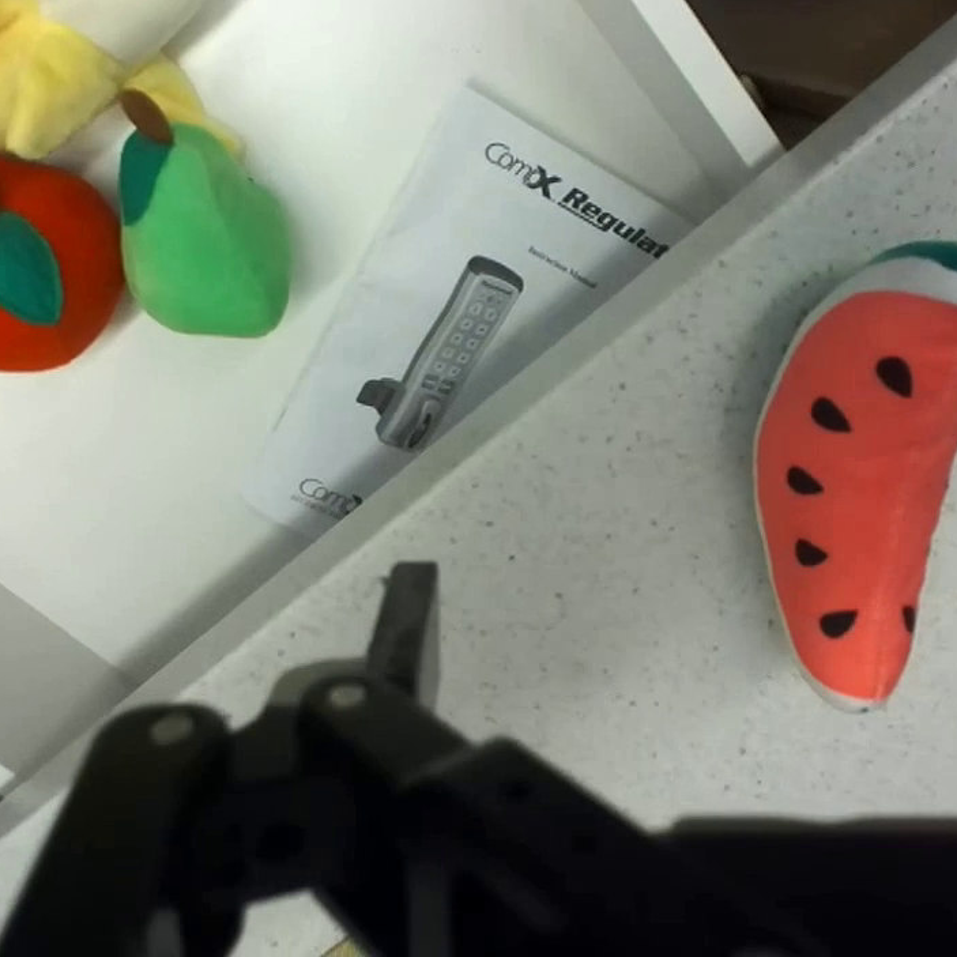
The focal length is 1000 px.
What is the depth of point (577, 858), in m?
0.084
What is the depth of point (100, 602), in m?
0.481
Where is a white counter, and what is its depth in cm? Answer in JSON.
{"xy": [590, 520], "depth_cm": 30.6}
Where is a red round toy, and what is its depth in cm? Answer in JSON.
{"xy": [2, 263], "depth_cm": 34.3}
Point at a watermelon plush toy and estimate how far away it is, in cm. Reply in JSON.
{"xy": [854, 482], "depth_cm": 25.5}
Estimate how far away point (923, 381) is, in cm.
23.5
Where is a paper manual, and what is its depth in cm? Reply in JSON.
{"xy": [464, 305], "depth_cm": 43.1}
